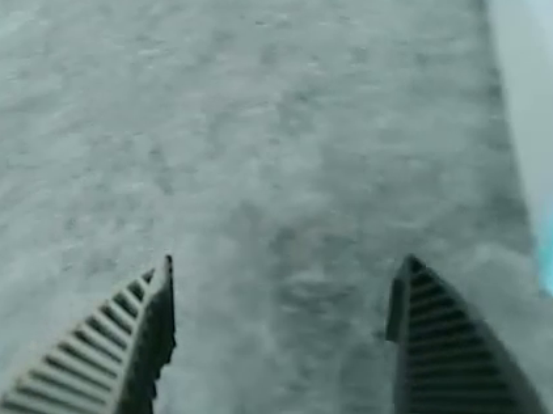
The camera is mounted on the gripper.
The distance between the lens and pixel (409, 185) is 23.5 cm.
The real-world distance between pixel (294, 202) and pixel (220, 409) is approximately 8.1 cm.
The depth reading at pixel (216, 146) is 25.1 cm.
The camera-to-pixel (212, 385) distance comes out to 20.8 cm.
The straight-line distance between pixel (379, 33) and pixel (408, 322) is 19.6 cm.
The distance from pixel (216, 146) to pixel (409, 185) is 8.1 cm.
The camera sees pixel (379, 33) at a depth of 27.0 cm.
